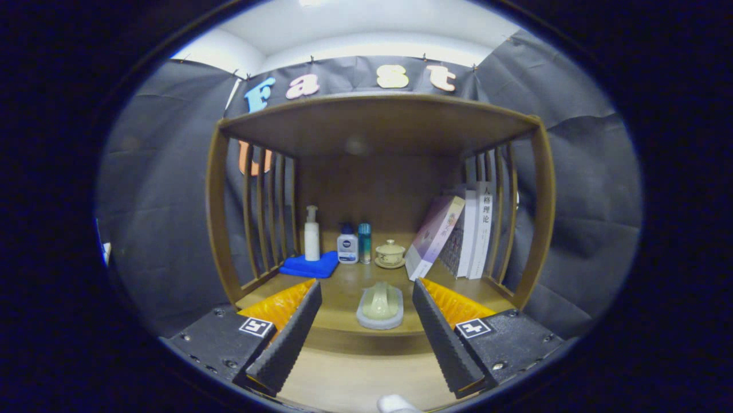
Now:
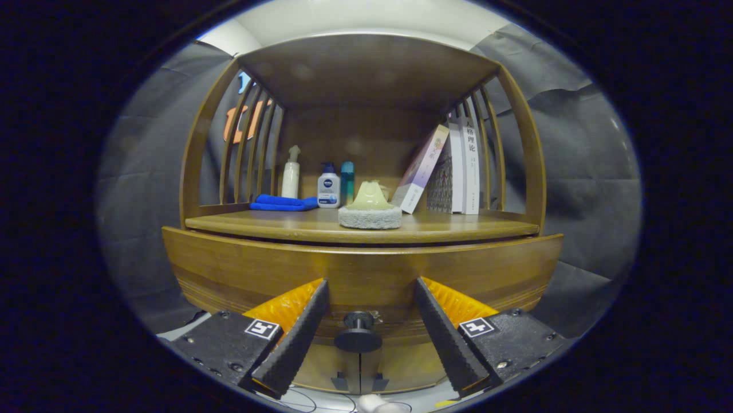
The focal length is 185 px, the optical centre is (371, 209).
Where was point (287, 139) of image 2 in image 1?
[303, 188]
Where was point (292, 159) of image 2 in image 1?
[310, 219]
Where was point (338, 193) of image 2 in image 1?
[356, 252]
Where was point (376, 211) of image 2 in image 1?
[383, 322]
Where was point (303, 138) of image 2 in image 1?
[319, 188]
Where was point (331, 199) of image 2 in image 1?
[350, 257]
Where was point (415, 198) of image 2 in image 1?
[425, 270]
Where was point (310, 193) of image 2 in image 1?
[331, 248]
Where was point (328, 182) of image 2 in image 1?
[347, 243]
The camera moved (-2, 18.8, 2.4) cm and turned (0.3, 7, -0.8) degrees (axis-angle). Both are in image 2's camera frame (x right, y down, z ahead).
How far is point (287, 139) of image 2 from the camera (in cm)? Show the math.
In image 1: (303, 188)
Lens distortion: too large to triangulate
Estimated depth ≈ 49.5 cm
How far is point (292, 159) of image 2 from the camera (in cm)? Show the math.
In image 1: (310, 219)
Lens distortion: too large to triangulate
Estimated depth ≈ 47.7 cm
